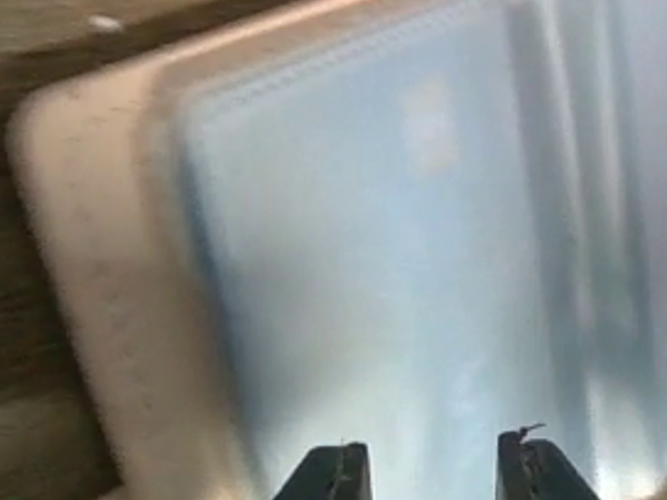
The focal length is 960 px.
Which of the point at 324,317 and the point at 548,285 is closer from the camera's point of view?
the point at 324,317

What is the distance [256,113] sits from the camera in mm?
100

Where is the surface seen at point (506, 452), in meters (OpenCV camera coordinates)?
(0.016, 0.018, 0.089)

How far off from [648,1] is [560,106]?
25 mm

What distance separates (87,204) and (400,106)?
0.039 meters

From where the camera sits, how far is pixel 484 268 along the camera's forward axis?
12.8 centimetres

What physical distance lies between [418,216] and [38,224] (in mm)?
46

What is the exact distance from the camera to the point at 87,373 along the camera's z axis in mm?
97

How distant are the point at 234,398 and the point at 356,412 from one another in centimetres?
1.8

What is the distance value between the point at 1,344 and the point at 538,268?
75 mm

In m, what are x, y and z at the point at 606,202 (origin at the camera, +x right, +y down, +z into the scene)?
(0.042, -0.007, 0.146)

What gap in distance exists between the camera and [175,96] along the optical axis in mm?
95

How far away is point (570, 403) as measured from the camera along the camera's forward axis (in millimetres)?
150

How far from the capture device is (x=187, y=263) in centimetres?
9.8

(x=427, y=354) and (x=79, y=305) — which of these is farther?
(x=427, y=354)

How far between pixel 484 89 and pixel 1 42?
0.200 feet

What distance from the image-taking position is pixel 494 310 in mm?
131

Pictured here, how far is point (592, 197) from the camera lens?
0.471ft

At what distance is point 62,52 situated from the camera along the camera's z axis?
3.58 inches

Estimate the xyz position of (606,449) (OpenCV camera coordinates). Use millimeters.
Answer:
(45, 33, 160)

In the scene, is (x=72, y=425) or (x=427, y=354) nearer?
(x=72, y=425)
